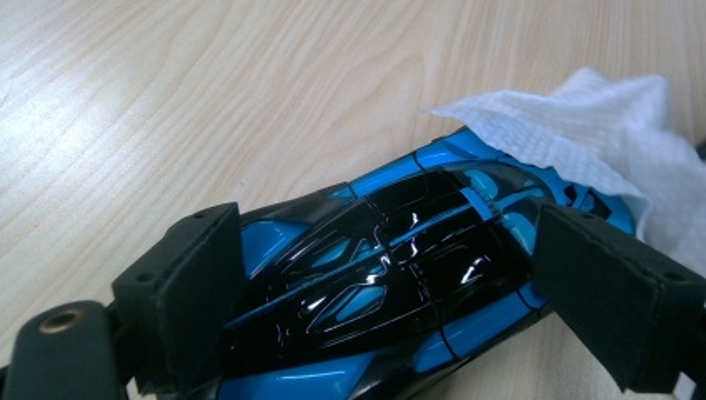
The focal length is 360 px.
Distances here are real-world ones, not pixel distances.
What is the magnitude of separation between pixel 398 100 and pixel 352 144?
0.035 m

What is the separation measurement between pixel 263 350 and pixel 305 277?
0.018 meters

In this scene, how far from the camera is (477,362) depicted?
0.112 meters

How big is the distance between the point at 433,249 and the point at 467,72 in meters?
0.131

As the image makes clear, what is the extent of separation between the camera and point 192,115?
16.8cm

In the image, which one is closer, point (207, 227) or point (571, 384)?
point (207, 227)

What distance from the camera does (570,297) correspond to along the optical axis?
0.256ft

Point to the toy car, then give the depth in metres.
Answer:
[392,275], 0.083 metres

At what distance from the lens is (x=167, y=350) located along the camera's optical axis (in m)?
0.060

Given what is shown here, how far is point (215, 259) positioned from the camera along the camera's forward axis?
0.075 metres

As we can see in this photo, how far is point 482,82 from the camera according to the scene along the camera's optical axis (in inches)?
7.10

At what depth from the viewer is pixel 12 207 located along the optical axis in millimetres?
142

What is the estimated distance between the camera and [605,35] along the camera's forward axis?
200mm

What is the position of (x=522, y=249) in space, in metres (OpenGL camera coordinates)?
(0.042, -0.012, -0.090)

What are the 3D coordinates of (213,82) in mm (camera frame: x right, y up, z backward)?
(-70, 59, -181)

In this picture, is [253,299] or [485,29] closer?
[253,299]

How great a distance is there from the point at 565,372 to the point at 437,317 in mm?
52

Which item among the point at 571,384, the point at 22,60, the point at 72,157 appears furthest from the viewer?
the point at 22,60
